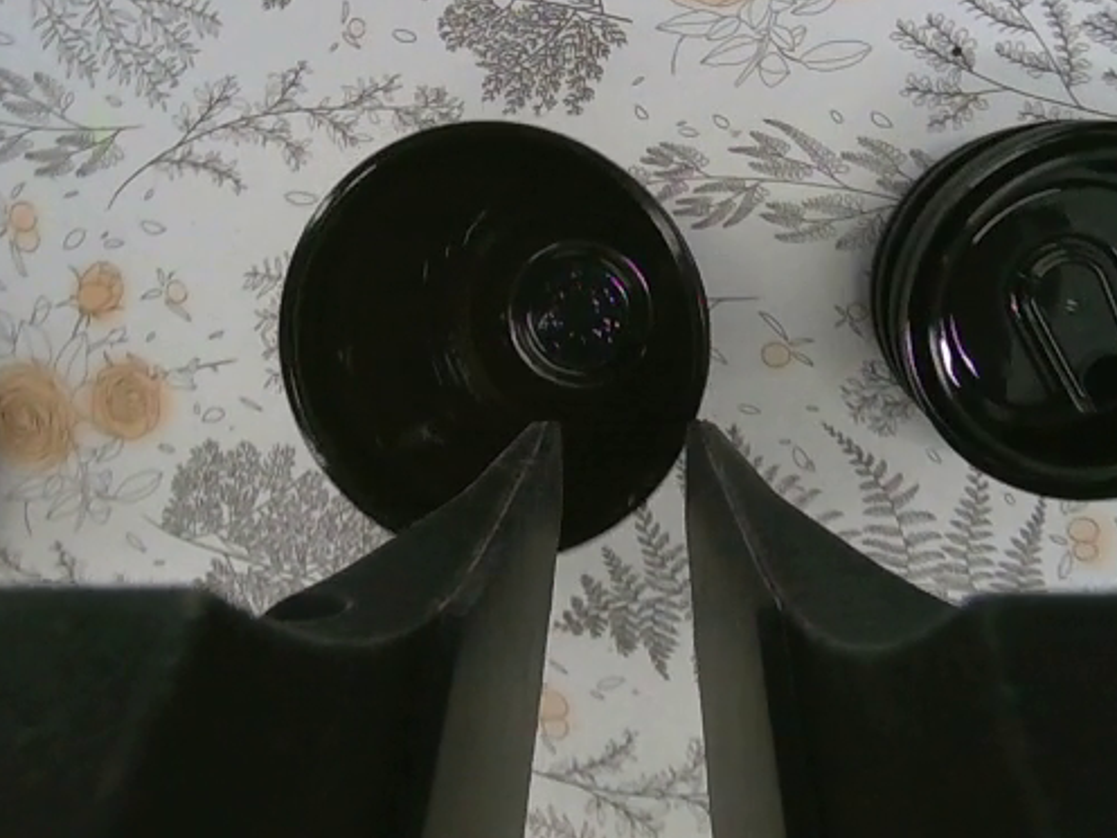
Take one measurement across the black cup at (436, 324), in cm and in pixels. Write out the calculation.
True size ≈ 8.8 cm
Endpoints: (283, 310), (709, 351)
Size in the image = √((709 − 283)² + (351 − 310)²) = 428 px
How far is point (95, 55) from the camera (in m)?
0.300
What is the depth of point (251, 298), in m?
0.299
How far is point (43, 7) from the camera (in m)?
0.301
